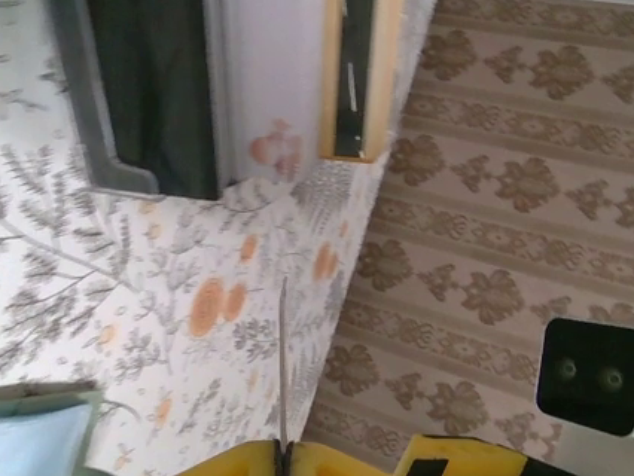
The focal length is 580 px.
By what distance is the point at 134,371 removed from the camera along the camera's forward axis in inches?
11.78

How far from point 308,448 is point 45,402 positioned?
0.18 m

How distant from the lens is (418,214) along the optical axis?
751 millimetres

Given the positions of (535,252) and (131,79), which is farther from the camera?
(535,252)

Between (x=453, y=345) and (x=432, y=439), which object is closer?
(x=432, y=439)

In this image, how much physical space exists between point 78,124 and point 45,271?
5.8 centimetres

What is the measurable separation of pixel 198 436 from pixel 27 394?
0.19 metres

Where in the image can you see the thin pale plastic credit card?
(282, 348)

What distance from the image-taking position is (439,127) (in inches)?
29.90

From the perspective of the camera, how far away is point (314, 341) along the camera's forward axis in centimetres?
61.6

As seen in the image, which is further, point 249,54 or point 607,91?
point 607,91

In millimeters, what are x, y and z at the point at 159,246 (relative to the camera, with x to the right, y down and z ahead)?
(-80, 4, 290)

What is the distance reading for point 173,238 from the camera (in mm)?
300

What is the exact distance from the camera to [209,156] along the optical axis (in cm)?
20.9

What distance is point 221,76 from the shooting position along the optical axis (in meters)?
0.20

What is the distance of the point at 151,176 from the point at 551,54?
653 mm

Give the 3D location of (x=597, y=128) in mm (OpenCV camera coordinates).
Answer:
(326, -127, 707)

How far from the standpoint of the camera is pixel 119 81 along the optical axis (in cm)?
19.8
